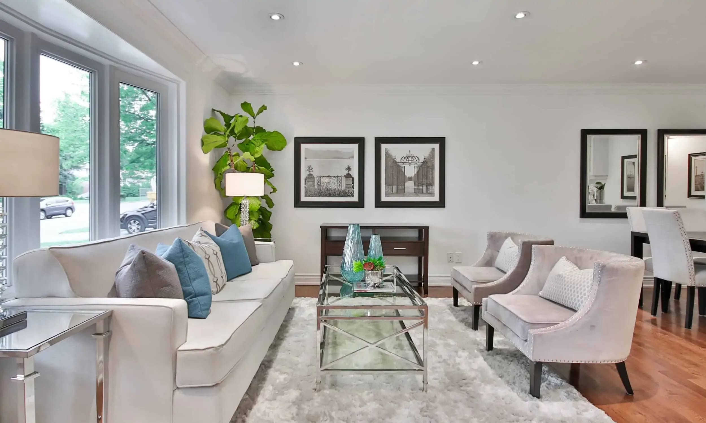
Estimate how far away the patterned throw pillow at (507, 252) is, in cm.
329.1
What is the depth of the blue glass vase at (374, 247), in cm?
276.2
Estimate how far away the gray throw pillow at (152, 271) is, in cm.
178.1
